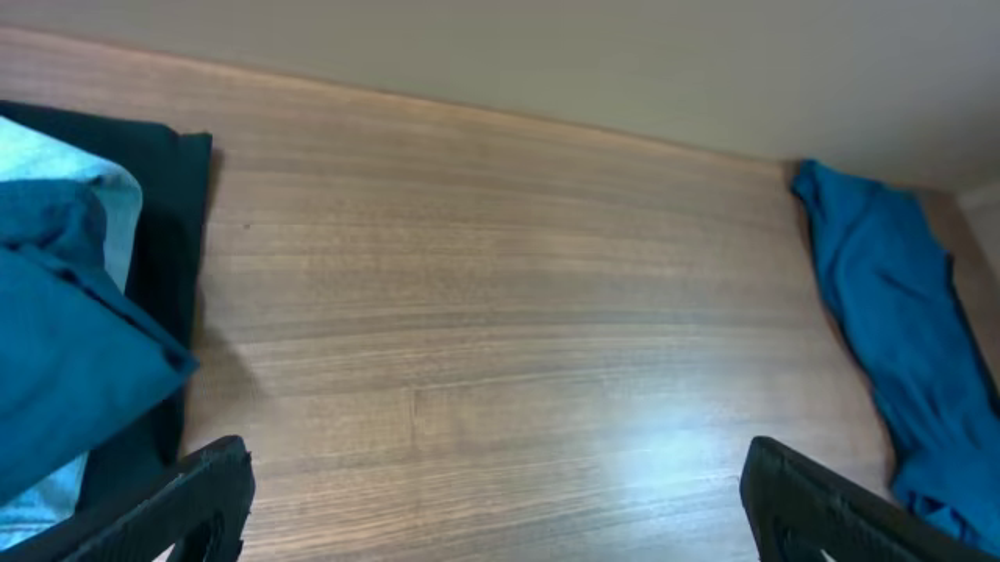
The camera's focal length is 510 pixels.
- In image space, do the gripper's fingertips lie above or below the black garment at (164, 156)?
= below
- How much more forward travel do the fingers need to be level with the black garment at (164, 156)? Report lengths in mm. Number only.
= 290
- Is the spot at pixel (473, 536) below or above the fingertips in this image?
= below
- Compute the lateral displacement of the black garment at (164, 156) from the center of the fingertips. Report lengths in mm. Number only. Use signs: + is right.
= -240
